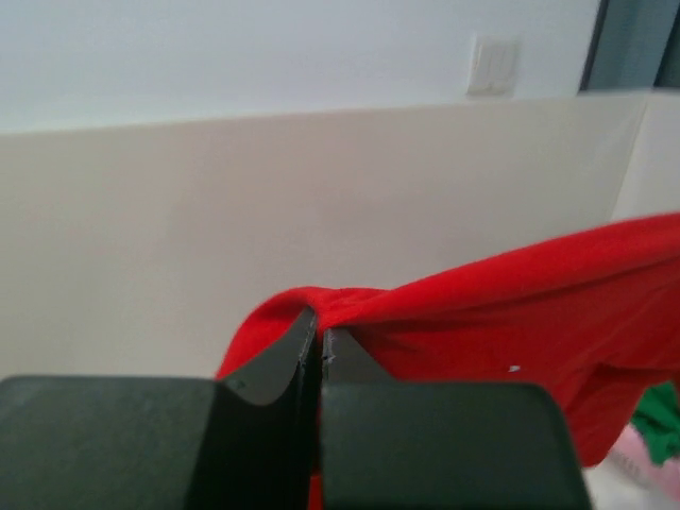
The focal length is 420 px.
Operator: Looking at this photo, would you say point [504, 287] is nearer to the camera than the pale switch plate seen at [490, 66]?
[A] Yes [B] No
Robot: A
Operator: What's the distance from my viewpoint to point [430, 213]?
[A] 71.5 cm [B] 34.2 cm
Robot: A
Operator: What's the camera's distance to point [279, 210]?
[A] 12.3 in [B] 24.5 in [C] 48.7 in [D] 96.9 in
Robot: B
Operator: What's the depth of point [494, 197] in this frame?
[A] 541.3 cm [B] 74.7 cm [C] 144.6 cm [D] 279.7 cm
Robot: B
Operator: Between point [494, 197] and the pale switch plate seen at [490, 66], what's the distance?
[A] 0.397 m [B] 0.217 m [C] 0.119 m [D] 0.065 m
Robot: B
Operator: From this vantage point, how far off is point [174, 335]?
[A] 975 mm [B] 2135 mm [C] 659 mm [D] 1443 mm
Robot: C
